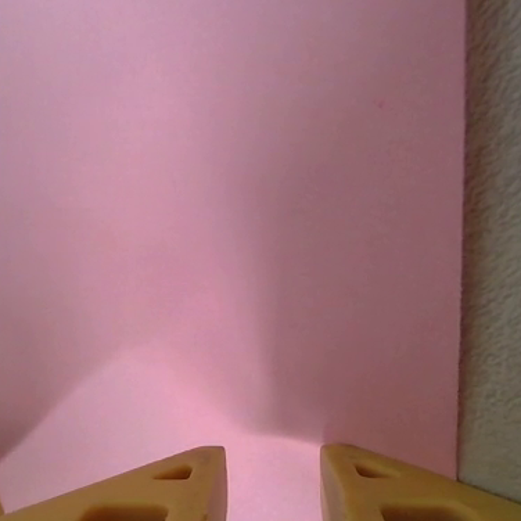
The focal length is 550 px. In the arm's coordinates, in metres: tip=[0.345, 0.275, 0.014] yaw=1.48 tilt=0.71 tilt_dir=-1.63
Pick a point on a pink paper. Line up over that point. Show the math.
Pink paper: at (227, 118)
Where the gripper would land: (292, 456)
Error right in the picture ≈ -0.011 m
Error up in the picture ≈ 0.057 m
Picture right, in the arm's axes = (cos(yaw), sin(yaw)) = (cos(1.48), sin(1.48)) = (0.091, 0.996)
Picture up, in the arm's axes = (-sin(yaw), cos(yaw)) = (-0.996, 0.091)
Move = error right × picture right + error up × picture up = -0.011 × (0.091, 0.996) + 0.057 × (-0.996, 0.091) = (-0.058, -0.006) m
Goal = tip + move = (0.345, 0.275) + (-0.058, -0.006) = (0.287, 0.269) m
Distance to move = √((-0.058)² + (-0.006)²) = 0.058 m
Lined up before moving (within 0.02 m)? 0.058 ≥ 0.02, so no
